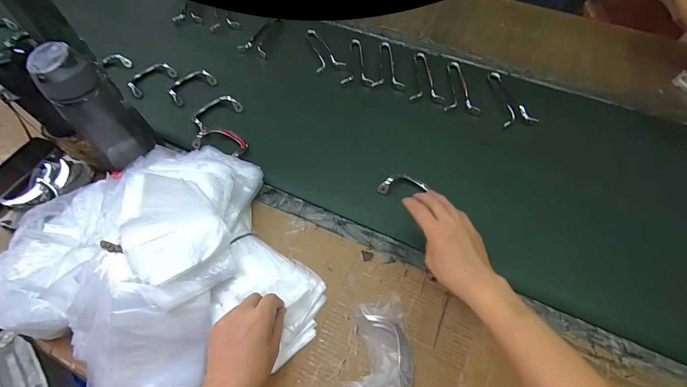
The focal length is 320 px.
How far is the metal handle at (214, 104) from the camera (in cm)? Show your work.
Edges: (193, 122), (238, 101)
True span ≈ 9.9 cm
Apparent span = sqrt((238 - 193)^2 + (122 - 101)^2) = 50 px
Depth = focal length * true span / apparent span = 320 * 9.9 / 50 = 63.4 cm
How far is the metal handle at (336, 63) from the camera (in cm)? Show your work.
Edges: (310, 28), (322, 72)
True span ≈ 10.8 cm
Apparent span = sqrt((322 - 310)^2 + (72 - 28)^2) = 46 px
Depth = focal length * true span / apparent span = 320 * 10.8 / 46 = 75.1 cm
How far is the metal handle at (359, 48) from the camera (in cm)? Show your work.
Edges: (353, 38), (353, 81)
True span ≈ 9.8 cm
Apparent span = 81 - 38 = 43 px
Depth = focal length * true span / apparent span = 320 * 9.8 / 43 = 72.9 cm
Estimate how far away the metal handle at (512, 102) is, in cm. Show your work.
Edges: (488, 72), (532, 125)
True span ≈ 14.6 cm
Apparent span = sqrt((532 - 488)^2 + (125 - 72)^2) = 69 px
Depth = focal length * true span / apparent span = 320 * 14.6 / 69 = 67.7 cm
